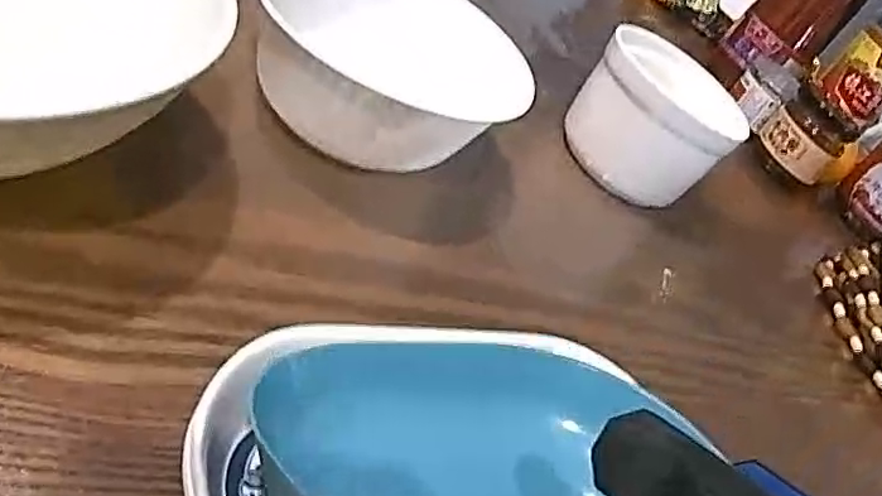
Operator: Locate the white ribbed bowl seen at (390,54) first; is the white ramekin on its left or right side in the image?
Options: left | right
Robot: right
Operator: Quick check: is the white ramekin less than 38 mm wide?
Options: Yes | No
Robot: No
